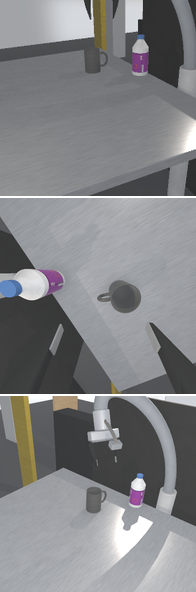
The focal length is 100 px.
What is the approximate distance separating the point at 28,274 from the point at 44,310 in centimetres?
61.2

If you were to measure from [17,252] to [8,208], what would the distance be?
61.4 centimetres

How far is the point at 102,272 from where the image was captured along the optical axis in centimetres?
32.9

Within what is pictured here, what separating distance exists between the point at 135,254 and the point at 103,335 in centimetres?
30.4

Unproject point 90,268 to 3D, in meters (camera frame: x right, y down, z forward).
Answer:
(-0.023, -0.089, 0.328)

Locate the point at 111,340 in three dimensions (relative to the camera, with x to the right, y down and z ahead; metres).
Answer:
(0.054, 0.170, 0.386)

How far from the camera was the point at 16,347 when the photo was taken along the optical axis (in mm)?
479

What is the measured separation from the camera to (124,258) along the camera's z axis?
31.4 cm

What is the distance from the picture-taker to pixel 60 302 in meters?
0.36

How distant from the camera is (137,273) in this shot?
0.32 metres

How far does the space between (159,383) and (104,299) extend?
6.352ft

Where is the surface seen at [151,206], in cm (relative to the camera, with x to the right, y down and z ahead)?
(15.2, -25.3, 27.7)

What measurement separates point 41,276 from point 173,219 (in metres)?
0.39

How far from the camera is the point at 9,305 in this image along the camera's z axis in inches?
21.42

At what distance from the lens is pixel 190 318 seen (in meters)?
0.34

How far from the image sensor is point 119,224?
11.54 inches

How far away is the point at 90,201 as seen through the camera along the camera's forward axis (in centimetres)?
28.5

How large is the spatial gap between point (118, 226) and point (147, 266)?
0.495ft
